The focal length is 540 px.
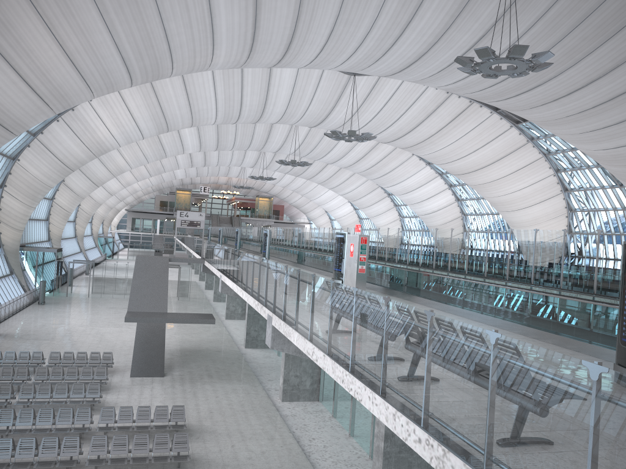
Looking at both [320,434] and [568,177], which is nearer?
[320,434]

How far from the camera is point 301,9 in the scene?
82.4ft

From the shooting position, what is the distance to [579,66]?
97.2ft

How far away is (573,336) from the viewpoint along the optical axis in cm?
954

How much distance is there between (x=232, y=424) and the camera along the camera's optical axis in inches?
733

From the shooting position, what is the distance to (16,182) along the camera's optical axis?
39.8m

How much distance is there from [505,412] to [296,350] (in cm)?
814

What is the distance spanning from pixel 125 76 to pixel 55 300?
82.2ft

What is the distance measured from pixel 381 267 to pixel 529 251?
5702 mm

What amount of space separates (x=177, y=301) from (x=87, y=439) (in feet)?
107

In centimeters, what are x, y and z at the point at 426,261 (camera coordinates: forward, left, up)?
(1815, -380, -91)

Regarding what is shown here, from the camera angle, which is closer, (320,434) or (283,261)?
(320,434)

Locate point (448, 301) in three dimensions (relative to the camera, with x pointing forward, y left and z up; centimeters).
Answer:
(1367, -341, -170)

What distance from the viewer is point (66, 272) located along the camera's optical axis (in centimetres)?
4678

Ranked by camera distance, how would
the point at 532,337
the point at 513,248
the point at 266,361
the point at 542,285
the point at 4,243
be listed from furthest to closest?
the point at 4,243, the point at 266,361, the point at 513,248, the point at 542,285, the point at 532,337

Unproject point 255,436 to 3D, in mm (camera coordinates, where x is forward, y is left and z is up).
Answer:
(17636, 1879, -6593)

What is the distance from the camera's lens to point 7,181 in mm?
39118

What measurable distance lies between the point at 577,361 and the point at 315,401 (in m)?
20.1

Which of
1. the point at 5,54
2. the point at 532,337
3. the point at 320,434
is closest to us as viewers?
the point at 532,337

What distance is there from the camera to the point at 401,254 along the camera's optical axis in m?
20.0

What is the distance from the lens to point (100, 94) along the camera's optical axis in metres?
28.2

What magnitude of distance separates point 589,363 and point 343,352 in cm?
420

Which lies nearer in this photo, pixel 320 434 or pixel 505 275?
pixel 505 275
